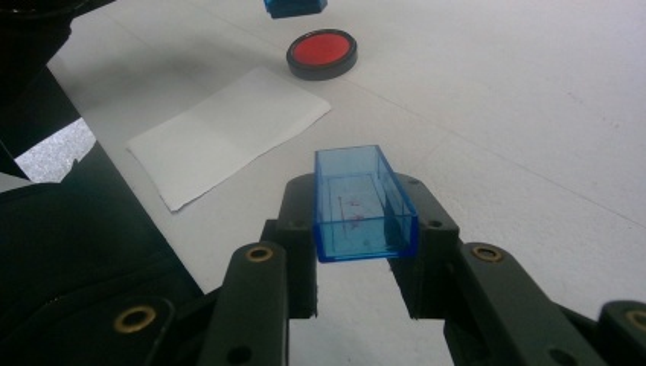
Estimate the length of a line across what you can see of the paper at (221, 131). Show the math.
True size: about 14.6 cm
Edge pixels: (151, 176), (294, 86)
Size in the image = sqrt((294 - 151)^2 + (176 - 86)^2) = 169 px
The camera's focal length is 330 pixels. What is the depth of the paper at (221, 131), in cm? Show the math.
Depth = focal length * true size / size in the image = 330 * 14.6 / 169 = 28.5 cm
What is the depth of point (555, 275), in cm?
17.3
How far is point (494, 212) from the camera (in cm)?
20.0
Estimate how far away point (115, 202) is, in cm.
26.5
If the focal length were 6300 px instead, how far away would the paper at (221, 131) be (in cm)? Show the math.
Depth = focal length * true size / size in the image = 6300 * 14.6 / 169 = 544.3 cm
